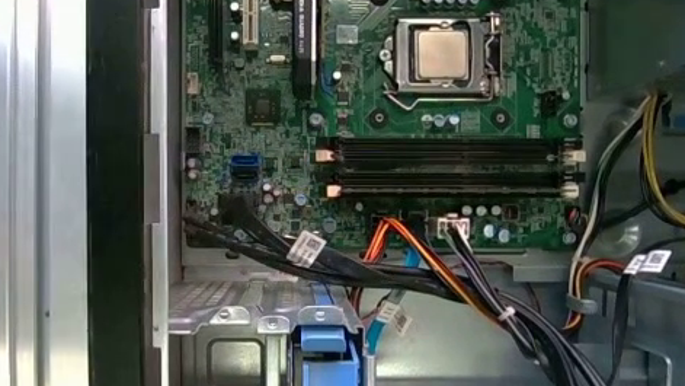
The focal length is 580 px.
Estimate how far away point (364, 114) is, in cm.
35.4
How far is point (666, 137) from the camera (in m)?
0.363
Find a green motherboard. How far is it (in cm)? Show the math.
Pixel: (413, 93)
Edge pixels: (185, 56), (579, 56)
Size in the image = 579 - 185 = 394 px
True size: about 24.4 cm
Distance from the camera = focal length * true size / size in the image = 580 * 24.4 / 394 = 35.9 cm
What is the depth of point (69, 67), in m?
0.372
